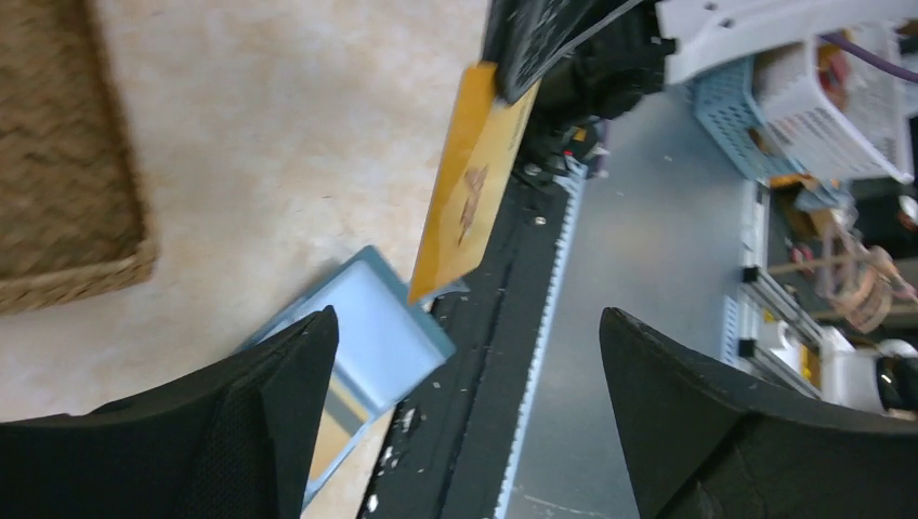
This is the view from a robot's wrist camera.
Distance from the jaw tips to the tan credit card near (x=488, y=121) along the approach axis, in inches?
2.1 inches.
By how much should the gripper move forward to bring its tips level with the tray near (x=78, y=243), in inches?
3.5 inches.
how far is the tan credit card near (x=488, y=121) off the gripper centerline, left or right, in inches?
Right: 0.3 inches.
How far sideways must you move the gripper to be aligned with the tray near (x=78, y=243), in inches?
Left: 8.4 inches.
